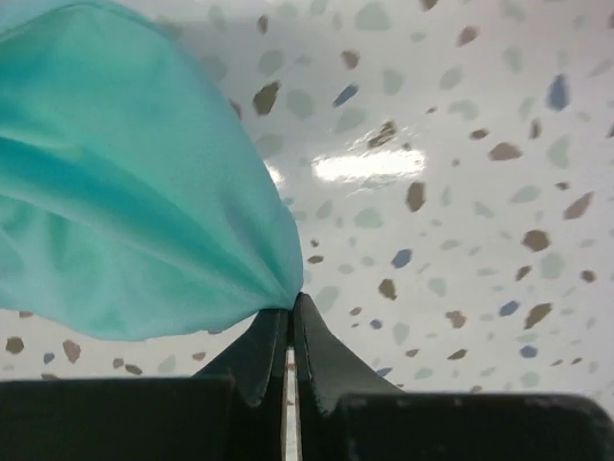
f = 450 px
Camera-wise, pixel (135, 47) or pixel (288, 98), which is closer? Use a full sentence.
Looking at pixel (135, 47) and pixel (288, 98), what sits nearer the lens is pixel (135, 47).

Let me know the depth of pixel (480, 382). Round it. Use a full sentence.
From the lens, pixel (480, 382) is about 37 centimetres away.

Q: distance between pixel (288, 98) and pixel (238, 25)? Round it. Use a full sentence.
A straight line from pixel (288, 98) to pixel (238, 25) would be 5 centimetres long.

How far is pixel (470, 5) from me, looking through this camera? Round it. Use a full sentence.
From where the picture was taken, pixel (470, 5) is about 25 centimetres away.

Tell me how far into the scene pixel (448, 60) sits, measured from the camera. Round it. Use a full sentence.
The distance from the camera to pixel (448, 60) comes out to 26 centimetres.

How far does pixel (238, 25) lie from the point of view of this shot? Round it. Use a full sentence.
Pixel (238, 25) lies at roughly 24 centimetres from the camera.

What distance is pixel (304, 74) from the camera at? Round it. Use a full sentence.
From where the picture was taken, pixel (304, 74) is about 26 centimetres away.

